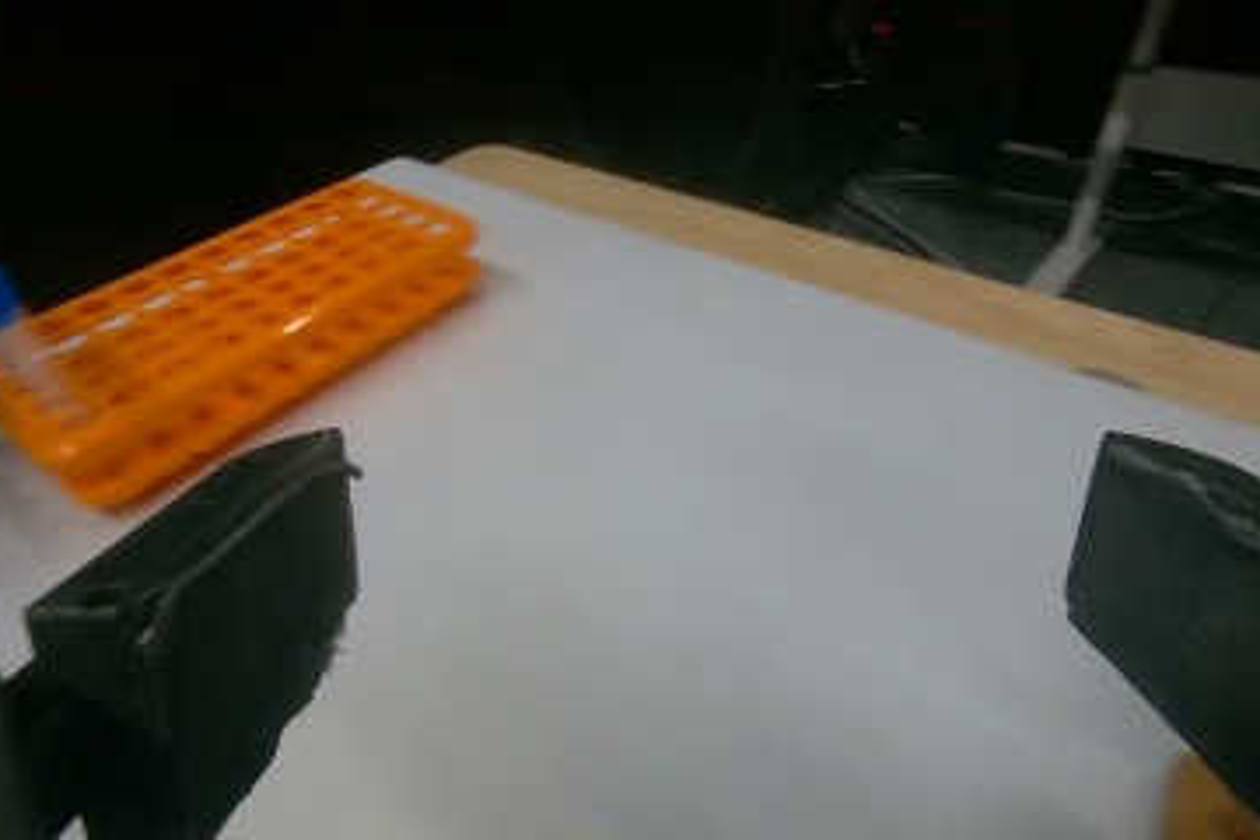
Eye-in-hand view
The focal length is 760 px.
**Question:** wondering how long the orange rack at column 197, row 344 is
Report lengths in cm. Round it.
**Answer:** 24 cm.

